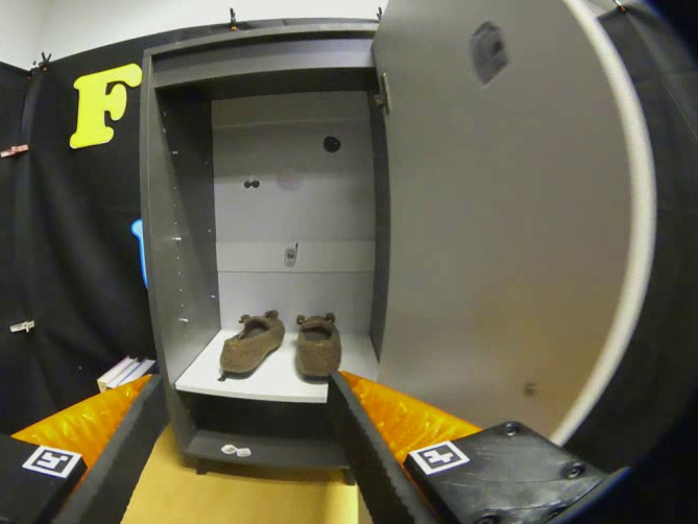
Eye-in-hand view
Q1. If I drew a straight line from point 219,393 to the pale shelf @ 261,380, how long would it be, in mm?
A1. ~73 millimetres

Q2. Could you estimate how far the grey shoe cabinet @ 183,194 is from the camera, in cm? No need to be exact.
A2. ~53 centimetres

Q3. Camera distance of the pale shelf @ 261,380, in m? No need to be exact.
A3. ~0.52 metres

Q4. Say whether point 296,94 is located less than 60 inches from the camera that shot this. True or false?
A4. true

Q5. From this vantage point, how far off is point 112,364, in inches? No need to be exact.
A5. ~34 inches

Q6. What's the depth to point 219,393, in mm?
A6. ~471 millimetres

